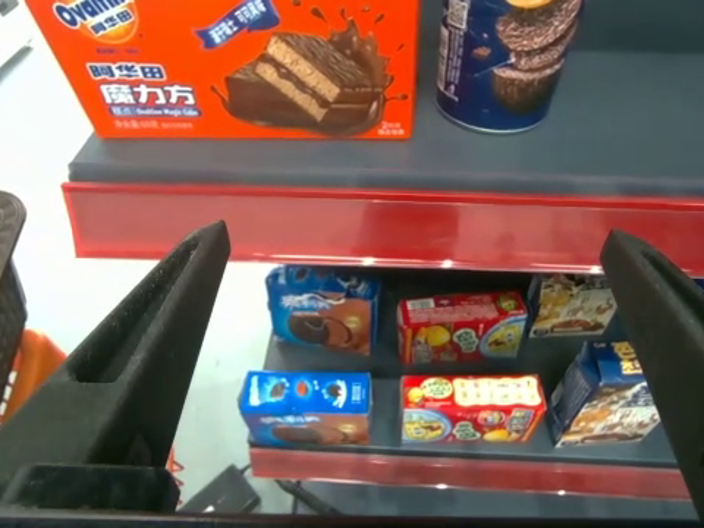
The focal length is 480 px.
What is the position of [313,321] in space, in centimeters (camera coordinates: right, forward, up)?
(-4.7, 59.8, -7.1)

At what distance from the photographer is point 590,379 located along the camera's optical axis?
17.26 inches

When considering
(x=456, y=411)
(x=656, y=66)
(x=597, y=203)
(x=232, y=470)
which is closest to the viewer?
(x=597, y=203)

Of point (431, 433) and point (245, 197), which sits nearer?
point (245, 197)

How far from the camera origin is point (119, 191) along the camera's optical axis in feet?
0.813

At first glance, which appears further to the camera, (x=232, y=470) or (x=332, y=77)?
(x=232, y=470)

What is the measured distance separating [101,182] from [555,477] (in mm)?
532

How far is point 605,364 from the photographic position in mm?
432

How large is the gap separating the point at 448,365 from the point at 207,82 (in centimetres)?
45.6

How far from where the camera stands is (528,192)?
0.237 m

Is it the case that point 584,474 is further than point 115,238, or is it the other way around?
point 584,474

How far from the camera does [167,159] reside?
25.5 centimetres

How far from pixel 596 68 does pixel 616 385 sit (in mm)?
282

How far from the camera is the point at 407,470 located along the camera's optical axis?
1.772 ft

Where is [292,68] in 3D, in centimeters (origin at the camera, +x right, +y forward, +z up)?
(-2.8, 22.9, 9.3)

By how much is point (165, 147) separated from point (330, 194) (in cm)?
9.7

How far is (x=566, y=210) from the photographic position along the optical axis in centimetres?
22.6

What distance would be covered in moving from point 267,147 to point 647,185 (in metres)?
0.193

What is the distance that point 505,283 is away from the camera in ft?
1.876

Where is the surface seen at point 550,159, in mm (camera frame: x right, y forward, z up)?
(102, 242, 54)

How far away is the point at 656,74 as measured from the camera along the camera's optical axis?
29.0 cm

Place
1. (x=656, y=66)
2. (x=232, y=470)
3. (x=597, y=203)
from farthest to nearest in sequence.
(x=232, y=470), (x=656, y=66), (x=597, y=203)

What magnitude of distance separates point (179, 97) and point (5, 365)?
214mm
